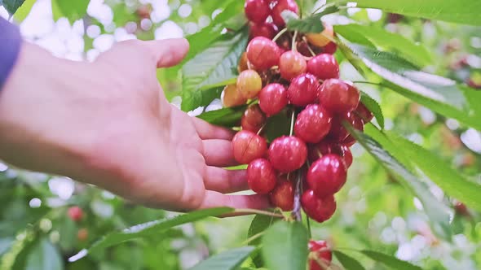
The camera is separated from the red cherry at (x=327, y=175) by 41.0 cm.
The camera sees the green leaf at (x=148, y=230) at a depth of 39.8 cm.
The red cherry at (x=327, y=175) measures 2.1 cm across.
